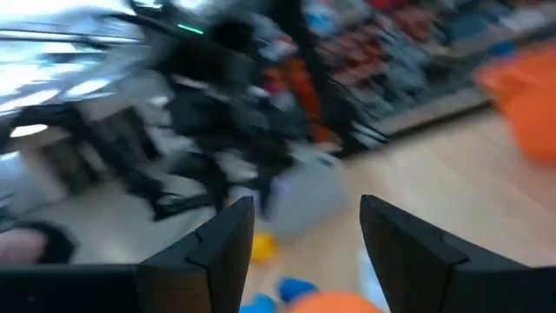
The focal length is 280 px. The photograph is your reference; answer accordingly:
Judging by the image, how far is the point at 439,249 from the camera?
0.205 ft

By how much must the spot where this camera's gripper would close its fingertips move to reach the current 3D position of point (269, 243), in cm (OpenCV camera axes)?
(-2.6, 12.5, 36.0)

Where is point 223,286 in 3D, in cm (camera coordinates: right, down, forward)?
(-1.4, 3.1, 6.8)

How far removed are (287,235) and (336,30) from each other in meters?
2.00

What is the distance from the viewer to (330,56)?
2.20 metres

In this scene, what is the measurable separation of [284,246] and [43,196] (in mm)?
5946

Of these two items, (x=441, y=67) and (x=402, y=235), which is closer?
(x=402, y=235)

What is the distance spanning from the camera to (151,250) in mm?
2610

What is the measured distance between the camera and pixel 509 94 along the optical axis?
0.37 m

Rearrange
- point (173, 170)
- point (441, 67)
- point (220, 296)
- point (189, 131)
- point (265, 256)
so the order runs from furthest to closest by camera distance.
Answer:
point (441, 67), point (265, 256), point (173, 170), point (189, 131), point (220, 296)

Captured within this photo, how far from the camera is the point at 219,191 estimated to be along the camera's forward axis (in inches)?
12.65

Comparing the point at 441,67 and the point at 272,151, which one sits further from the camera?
the point at 441,67

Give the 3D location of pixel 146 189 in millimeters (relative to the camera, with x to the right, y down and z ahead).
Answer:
(-397, 96, 834)

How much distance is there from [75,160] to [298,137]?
228.31 inches

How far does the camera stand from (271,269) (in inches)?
17.14

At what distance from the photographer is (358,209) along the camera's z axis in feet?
1.60

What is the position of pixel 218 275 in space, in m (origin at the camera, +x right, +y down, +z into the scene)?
(-0.014, 0.027, 0.064)

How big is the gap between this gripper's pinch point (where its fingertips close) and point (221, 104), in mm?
199

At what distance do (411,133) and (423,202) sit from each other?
276 millimetres

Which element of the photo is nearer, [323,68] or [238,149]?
[238,149]

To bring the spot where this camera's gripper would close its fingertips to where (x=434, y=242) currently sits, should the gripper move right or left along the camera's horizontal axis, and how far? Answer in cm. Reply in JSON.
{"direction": "right", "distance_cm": 2.7}

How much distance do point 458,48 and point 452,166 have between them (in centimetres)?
186.4

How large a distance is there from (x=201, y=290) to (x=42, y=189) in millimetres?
6236

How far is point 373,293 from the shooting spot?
0.975ft

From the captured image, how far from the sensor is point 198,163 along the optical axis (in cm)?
31.3

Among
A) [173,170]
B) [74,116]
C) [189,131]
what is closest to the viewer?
[189,131]

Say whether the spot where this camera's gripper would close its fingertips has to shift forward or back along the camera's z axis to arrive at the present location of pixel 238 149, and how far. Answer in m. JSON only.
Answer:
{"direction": "forward", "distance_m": 0.187}
